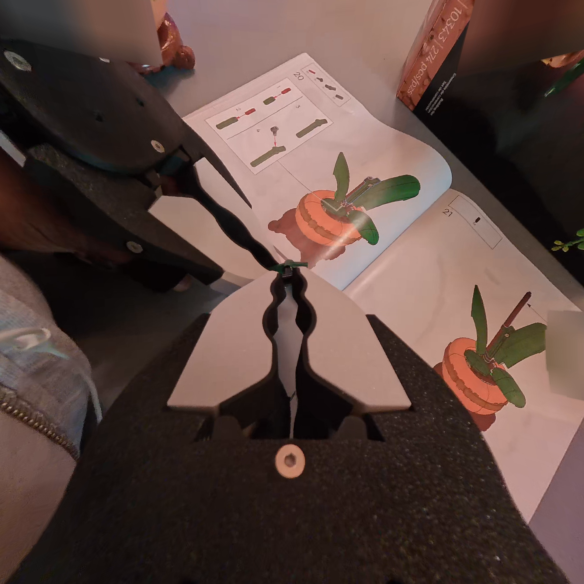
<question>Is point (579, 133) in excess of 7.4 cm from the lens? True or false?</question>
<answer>true</answer>
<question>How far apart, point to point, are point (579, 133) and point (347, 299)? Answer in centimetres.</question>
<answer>21.7 cm</answer>
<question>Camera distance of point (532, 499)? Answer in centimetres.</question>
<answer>16.8 cm</answer>
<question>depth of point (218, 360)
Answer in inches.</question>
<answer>3.0 in</answer>
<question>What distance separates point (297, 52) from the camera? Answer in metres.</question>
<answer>0.245 m</answer>
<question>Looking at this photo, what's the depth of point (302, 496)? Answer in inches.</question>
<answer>1.8 in</answer>
